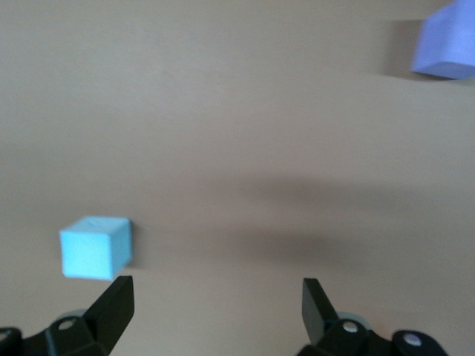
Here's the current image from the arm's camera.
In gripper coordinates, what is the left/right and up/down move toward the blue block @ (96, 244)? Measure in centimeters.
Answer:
left: 15.7 cm; down: 3.8 cm
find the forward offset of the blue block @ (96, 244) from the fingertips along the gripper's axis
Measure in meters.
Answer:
0.174 m
